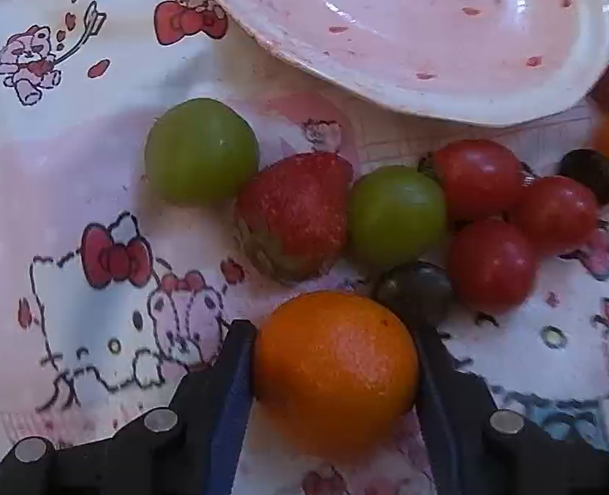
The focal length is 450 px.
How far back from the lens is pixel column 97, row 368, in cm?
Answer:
I'd estimate 12.4 centimeters.
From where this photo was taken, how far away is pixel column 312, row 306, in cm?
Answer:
It's 10.6 centimeters away.
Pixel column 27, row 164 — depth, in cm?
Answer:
Somewhere near 11.8 centimeters.
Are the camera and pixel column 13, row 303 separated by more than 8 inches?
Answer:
no
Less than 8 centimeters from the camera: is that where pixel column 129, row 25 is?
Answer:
no
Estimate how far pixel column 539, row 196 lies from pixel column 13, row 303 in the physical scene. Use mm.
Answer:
Around 175 millimeters.
